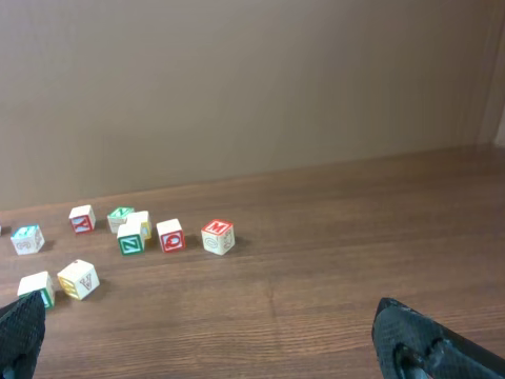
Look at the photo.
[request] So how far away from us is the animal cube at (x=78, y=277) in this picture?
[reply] It's roughly 38.1 centimeters from the lens.
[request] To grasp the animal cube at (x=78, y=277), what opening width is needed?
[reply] I'd say 4.3 centimeters.
